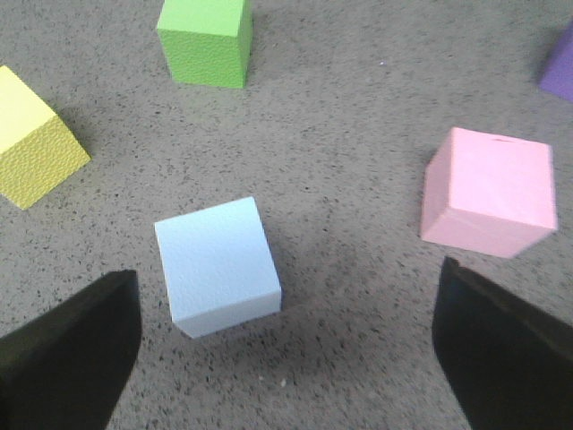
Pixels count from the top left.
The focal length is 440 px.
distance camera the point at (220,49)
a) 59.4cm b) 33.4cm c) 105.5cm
b

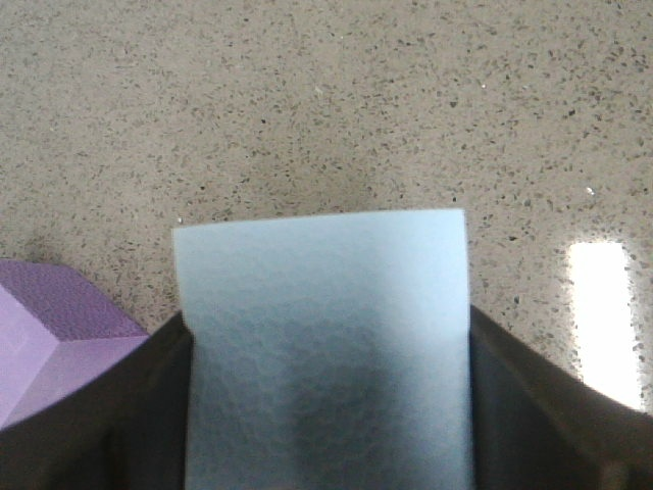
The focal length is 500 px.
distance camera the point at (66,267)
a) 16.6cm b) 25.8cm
b

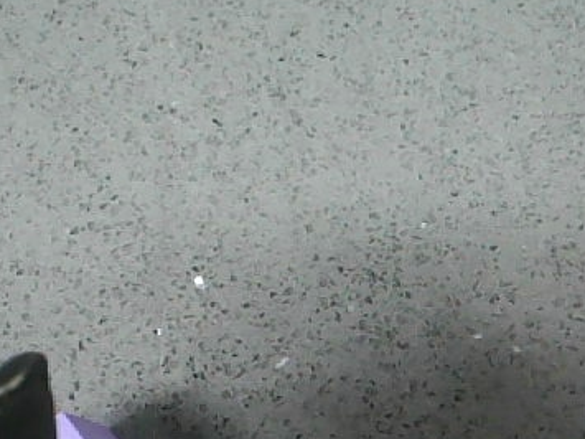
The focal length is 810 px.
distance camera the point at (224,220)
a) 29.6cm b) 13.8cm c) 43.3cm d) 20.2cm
a

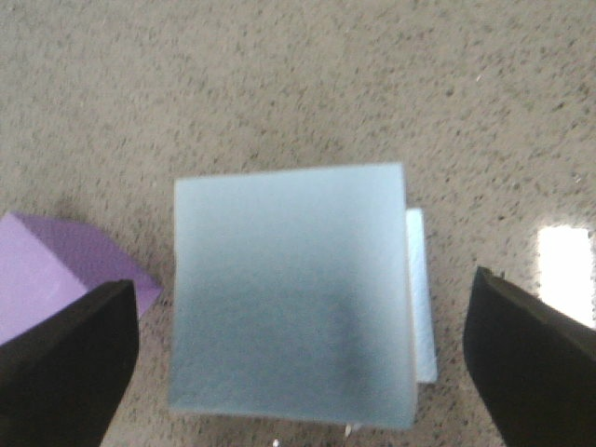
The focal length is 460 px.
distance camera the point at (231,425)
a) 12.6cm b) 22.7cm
b

